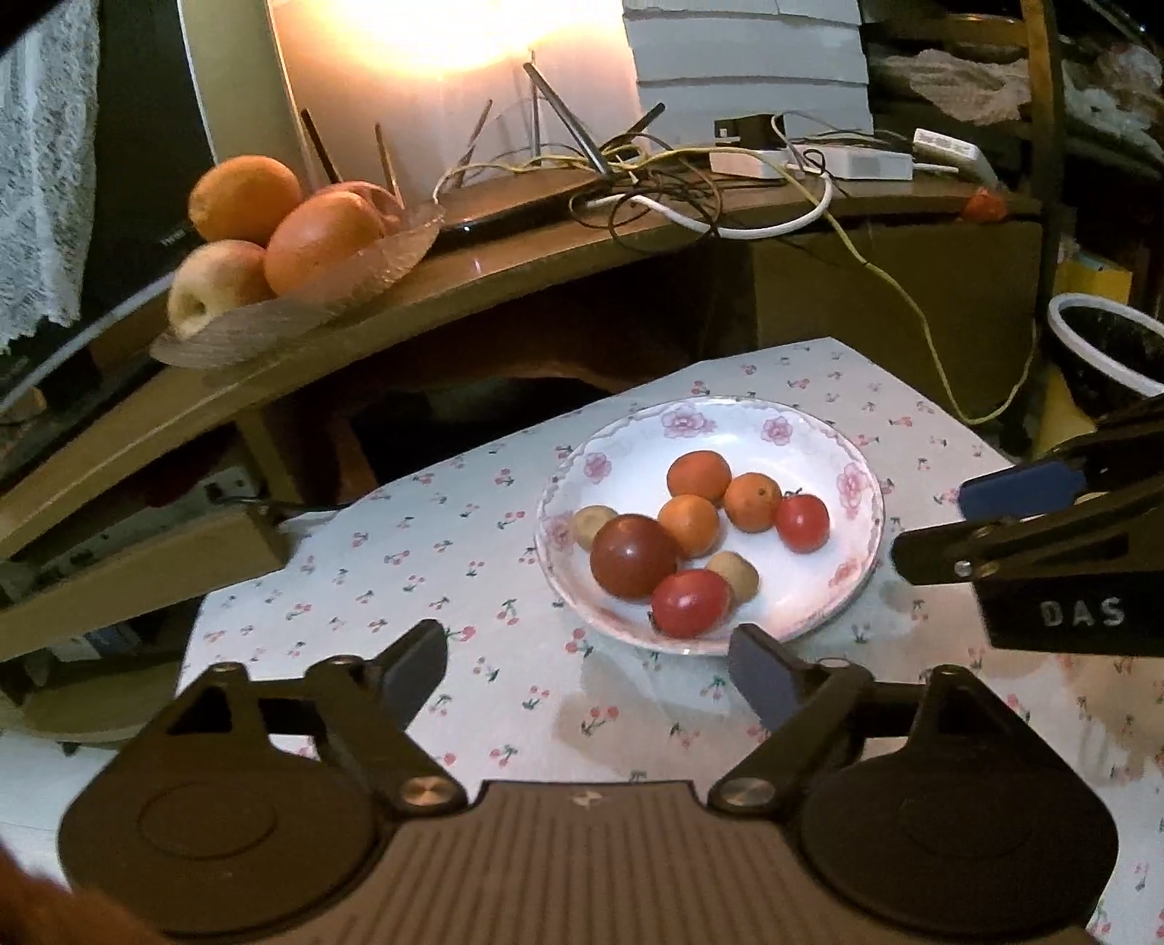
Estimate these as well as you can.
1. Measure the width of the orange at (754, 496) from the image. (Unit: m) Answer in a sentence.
To fit around the orange at (754, 496), the fingers should spread 0.027 meters.
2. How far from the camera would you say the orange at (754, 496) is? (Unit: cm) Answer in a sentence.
The depth of the orange at (754, 496) is 26.4 centimeters.
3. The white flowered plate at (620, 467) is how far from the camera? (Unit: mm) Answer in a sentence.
The white flowered plate at (620, 467) appears at a camera distance of 324 millimeters.
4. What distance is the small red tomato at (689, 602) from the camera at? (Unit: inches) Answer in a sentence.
In this image, the depth of the small red tomato at (689, 602) is roughly 8.8 inches.
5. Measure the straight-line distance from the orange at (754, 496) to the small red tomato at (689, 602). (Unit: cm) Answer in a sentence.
The 3D distance between the orange at (754, 496) and the small red tomato at (689, 602) comes to 7.4 centimeters.
